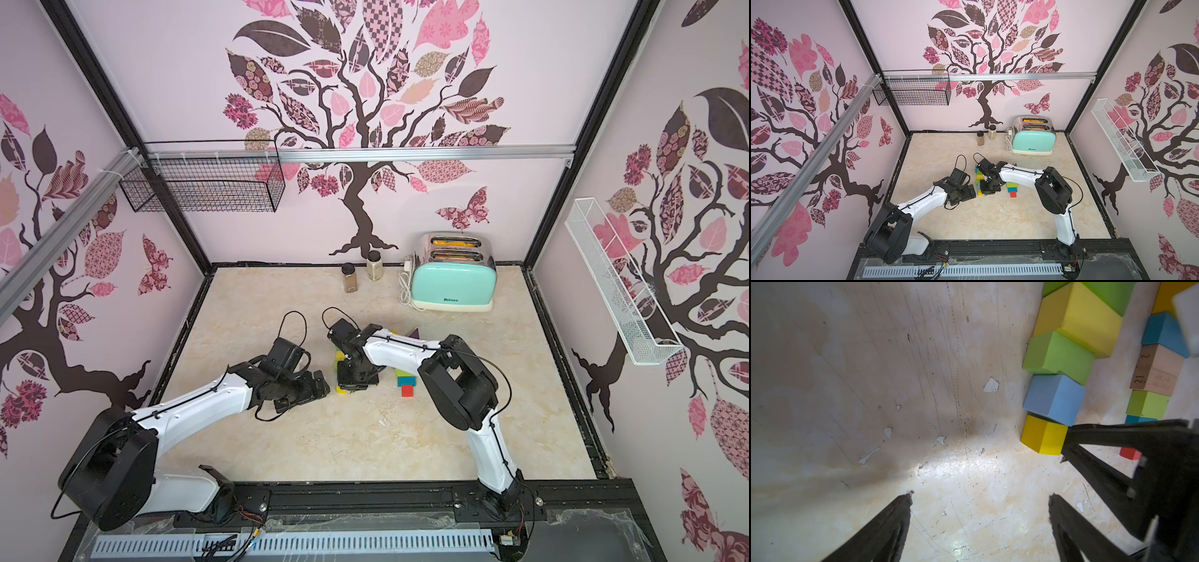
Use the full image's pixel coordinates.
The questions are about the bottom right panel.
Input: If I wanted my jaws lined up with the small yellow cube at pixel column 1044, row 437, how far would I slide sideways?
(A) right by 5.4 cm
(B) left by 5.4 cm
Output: (A)
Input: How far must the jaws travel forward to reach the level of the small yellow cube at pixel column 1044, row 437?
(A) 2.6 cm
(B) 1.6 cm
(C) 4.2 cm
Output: (C)
